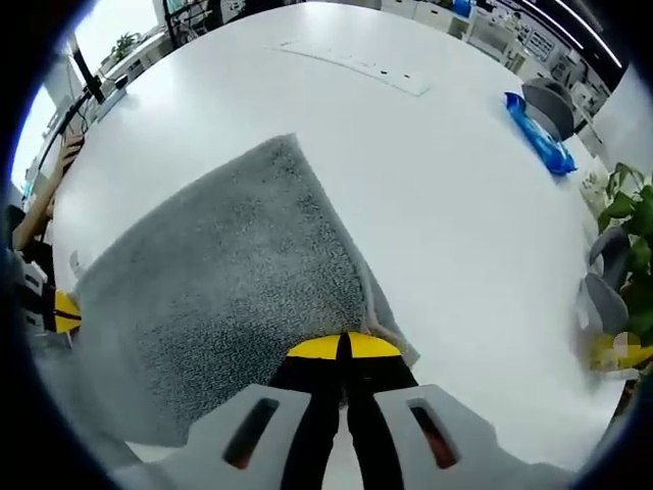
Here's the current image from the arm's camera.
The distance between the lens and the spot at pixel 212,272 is 11.7 centimetres.
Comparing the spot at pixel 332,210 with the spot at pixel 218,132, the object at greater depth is the spot at pixel 218,132.
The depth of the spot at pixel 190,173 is 15.7 centimetres.
